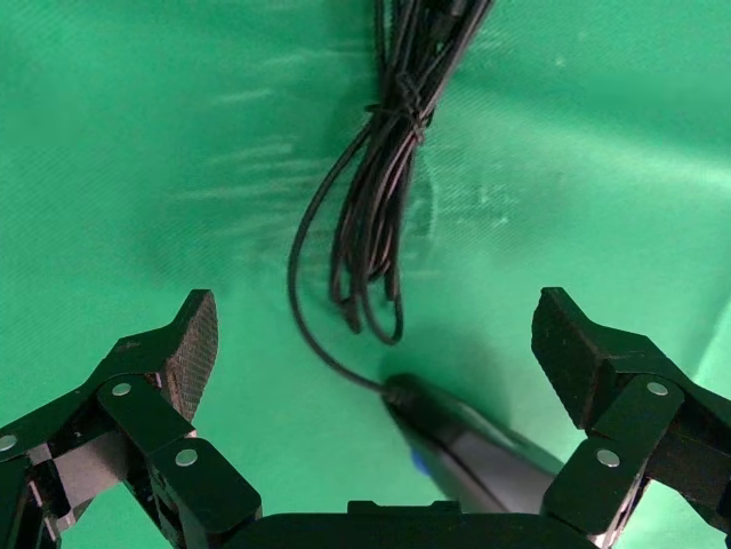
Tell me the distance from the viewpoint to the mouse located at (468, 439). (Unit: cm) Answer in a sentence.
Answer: The distance from the camera to the mouse located at (468, 439) is 14.7 centimeters.
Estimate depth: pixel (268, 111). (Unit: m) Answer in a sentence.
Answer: From the lens, pixel (268, 111) is about 0.144 meters away.
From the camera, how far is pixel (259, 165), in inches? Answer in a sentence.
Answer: Pixel (259, 165) has a depth from the camera of 5.8 inches.
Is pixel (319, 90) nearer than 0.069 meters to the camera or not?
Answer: No
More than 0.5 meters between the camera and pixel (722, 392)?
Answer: No
